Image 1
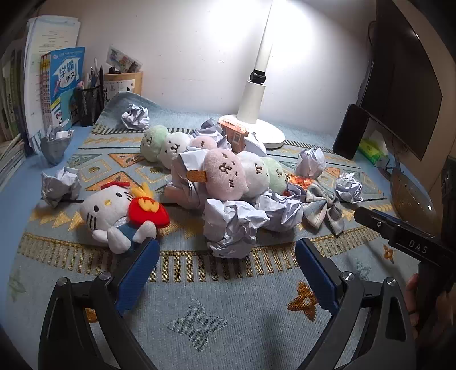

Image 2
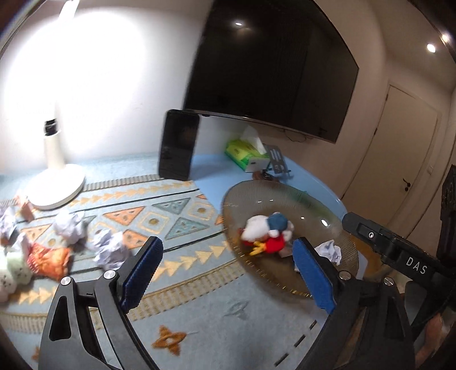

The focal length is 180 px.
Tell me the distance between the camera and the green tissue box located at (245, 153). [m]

Close to 0.525 meters.

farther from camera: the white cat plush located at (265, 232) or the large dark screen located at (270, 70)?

Looks like the large dark screen.

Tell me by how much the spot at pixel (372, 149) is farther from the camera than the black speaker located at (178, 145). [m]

Roughly 1.223 meters.

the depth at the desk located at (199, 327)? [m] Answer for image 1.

That's 0.098 meters.

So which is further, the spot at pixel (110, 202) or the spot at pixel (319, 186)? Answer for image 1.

The spot at pixel (319, 186) is the more distant one.

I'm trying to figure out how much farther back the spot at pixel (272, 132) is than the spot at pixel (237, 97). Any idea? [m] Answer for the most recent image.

By about 0.277 meters.

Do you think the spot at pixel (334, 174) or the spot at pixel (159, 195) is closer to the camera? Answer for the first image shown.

The spot at pixel (159, 195) is in front.

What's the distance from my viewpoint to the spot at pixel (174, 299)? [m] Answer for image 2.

Its depth is about 0.183 meters.

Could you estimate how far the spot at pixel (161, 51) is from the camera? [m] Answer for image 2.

Roughly 0.301 meters from the viewpoint.

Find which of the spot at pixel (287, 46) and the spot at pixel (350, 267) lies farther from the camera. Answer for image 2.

The spot at pixel (287, 46) is farther.

